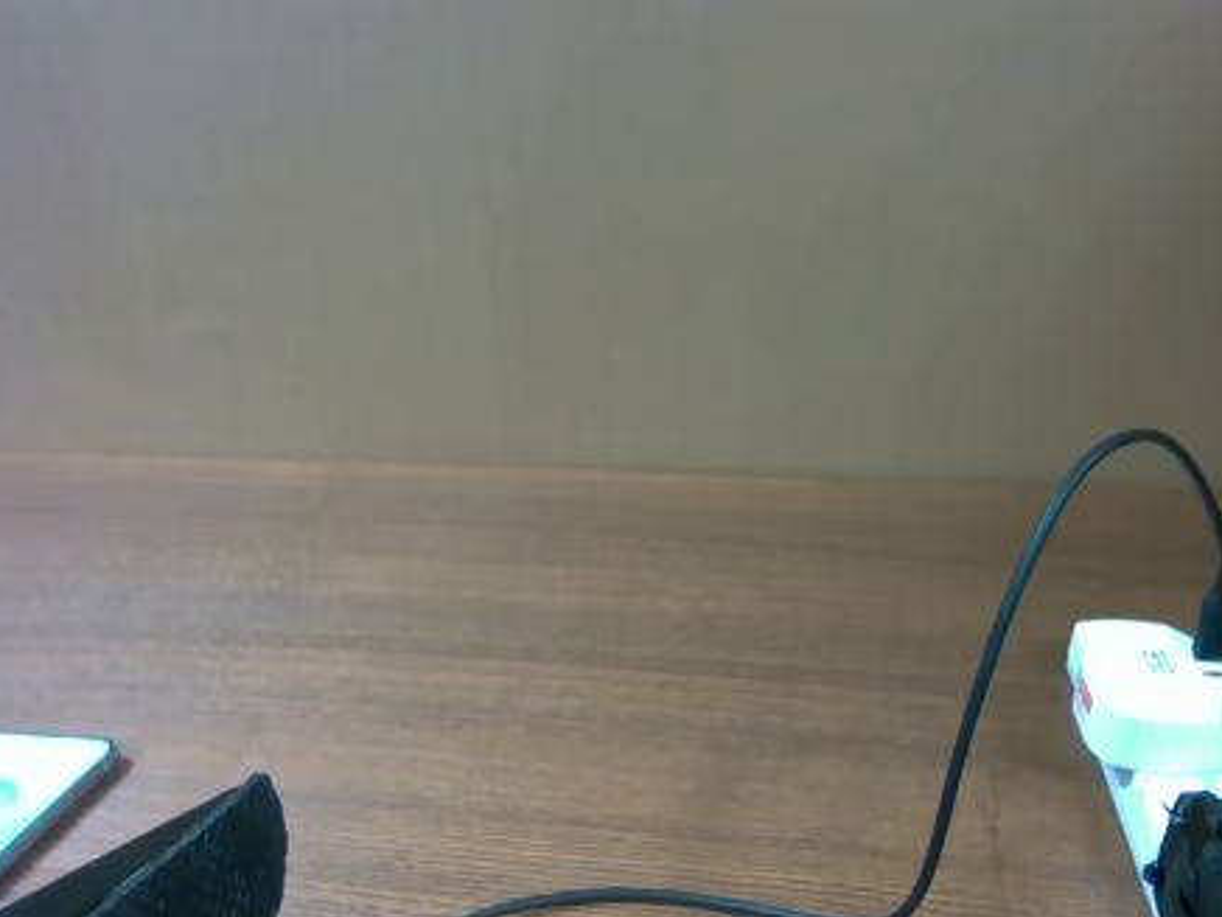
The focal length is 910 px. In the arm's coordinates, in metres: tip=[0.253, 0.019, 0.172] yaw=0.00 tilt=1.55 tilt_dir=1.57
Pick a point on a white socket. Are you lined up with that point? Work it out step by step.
White socket: at (1181, 696)
Going straight down, the gripper lands: below the image
Error right in the image ≈ 0.164 m
Error up in the image ≈ 0.197 m
Image right, in the arm's axes = (cos(yaw), sin(yaw)) = (cos(0.00), sin(0.00)) = (1.000, 0.000)
Image up, in the arm's axes = (-sin(yaw), cos(yaw)) = (0.000, 1.000)
Move = error right * image right + error up * image up = 0.164 * (1.000, 0.000) + 0.197 * (0.000, 1.000) = (0.164, 0.197) m
Target = tip + move = (0.253, 0.019) + (0.164, 0.197) = (0.417, 0.216) m
Length of the move = sqrt(0.164^2 + 0.197^2) = 0.256 m
Lined up (within 0.02 m)? 0.256 >= 0.02, so no
